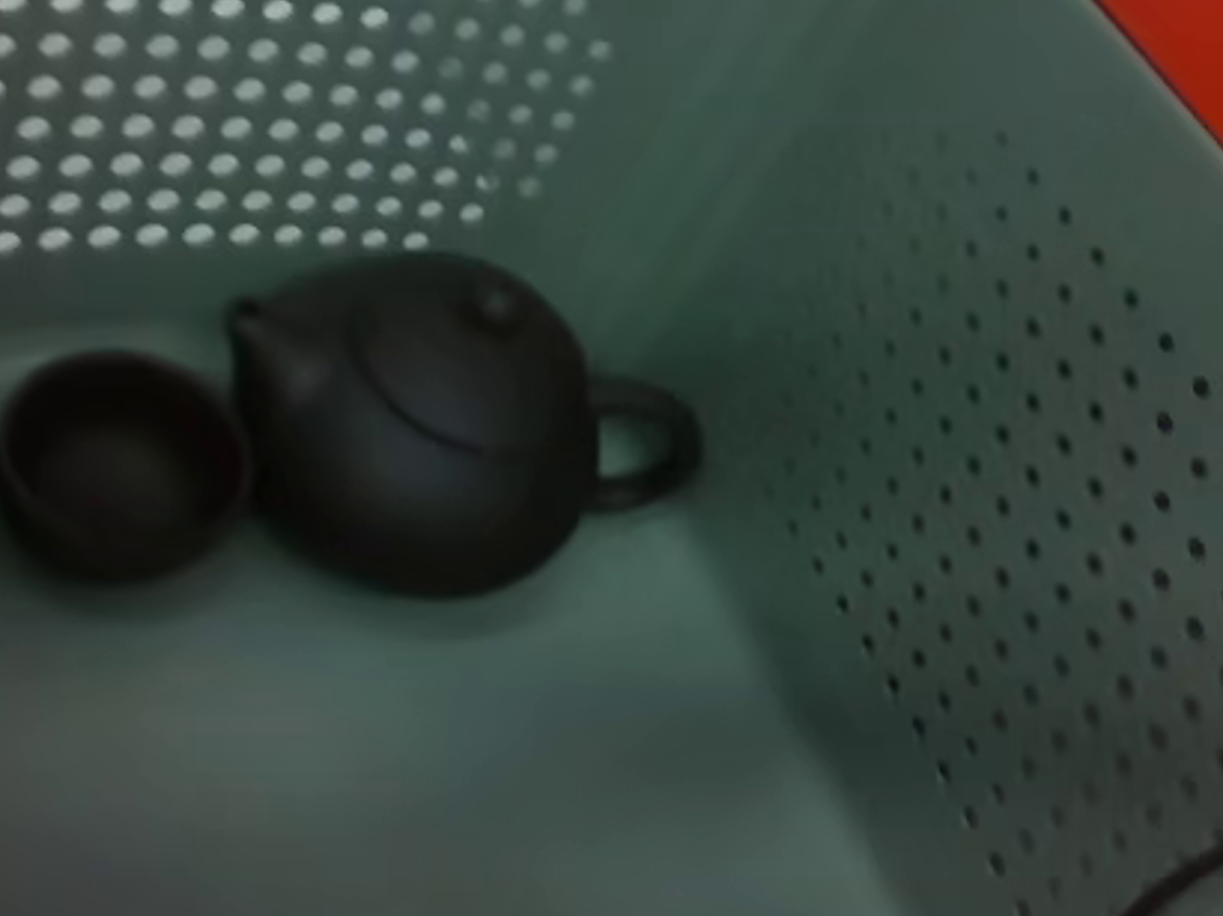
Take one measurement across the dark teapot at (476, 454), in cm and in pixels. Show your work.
Actual size ≈ 7.0 cm
Edges: (427, 253), (507, 581)
Apparent size = √((507 − 427)² + (581 − 253)²) = 338 px
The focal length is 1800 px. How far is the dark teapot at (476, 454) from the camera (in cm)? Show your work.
Distance = focal length × actual size ÷ apparent size = 1800 × 7.0 ÷ 338 = 37.3 cm
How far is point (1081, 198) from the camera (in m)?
0.323
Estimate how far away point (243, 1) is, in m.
0.336
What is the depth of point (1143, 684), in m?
0.321
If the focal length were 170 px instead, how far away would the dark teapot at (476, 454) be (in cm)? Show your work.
Distance = focal length × actual size ÷ apparent size = 170 × 7.0 ÷ 338 = 3.5 cm
